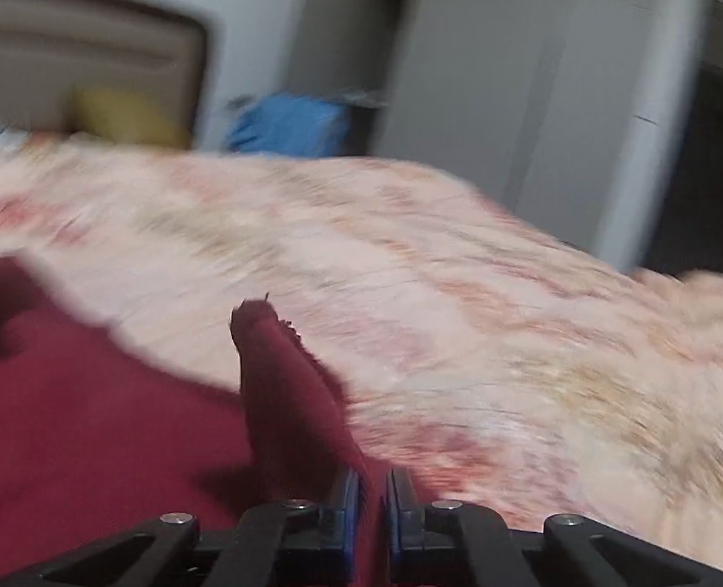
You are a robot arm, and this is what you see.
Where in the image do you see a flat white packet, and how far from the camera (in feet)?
flat white packet not visible
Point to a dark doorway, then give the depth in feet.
(713, 161), 11.6ft
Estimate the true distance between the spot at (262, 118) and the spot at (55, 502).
9.1ft
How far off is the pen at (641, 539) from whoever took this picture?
no pen in this image
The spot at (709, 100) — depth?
11.4ft
